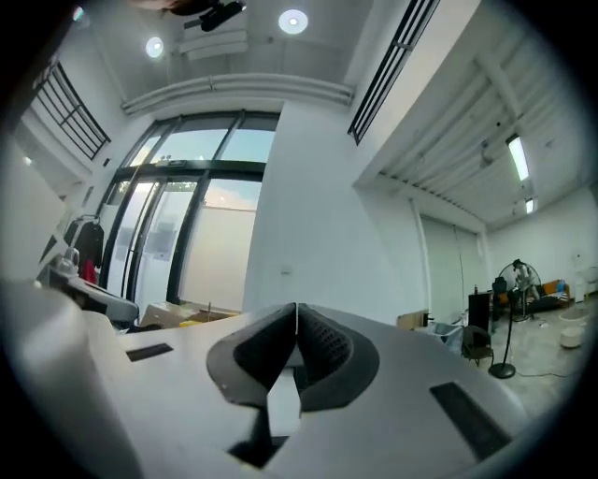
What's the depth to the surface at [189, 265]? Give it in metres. It's about 1.44 m away.
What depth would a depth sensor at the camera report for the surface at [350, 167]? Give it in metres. About 1.80 m.
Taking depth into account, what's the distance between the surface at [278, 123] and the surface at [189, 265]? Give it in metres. Estimated: 2.45 m.
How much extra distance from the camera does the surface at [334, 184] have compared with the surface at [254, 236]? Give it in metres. 0.34 m.
